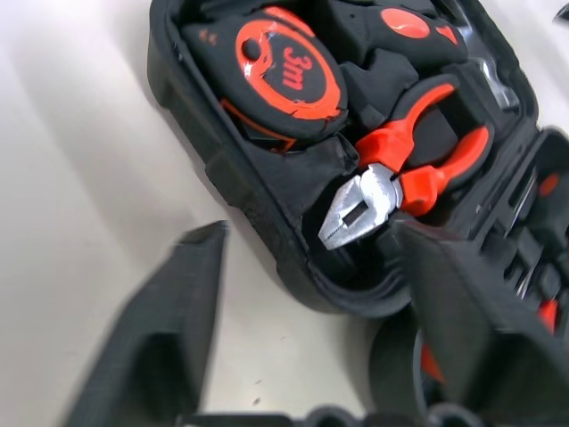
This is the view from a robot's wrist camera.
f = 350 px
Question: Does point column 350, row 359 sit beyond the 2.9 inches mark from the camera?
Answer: yes

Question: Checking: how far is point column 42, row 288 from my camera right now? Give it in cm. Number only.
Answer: 9.9

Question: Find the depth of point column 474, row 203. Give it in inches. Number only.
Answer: 6.7

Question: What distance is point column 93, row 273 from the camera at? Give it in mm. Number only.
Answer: 106

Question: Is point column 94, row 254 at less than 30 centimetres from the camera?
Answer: yes

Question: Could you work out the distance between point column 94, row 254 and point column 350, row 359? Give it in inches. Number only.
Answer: 3.9

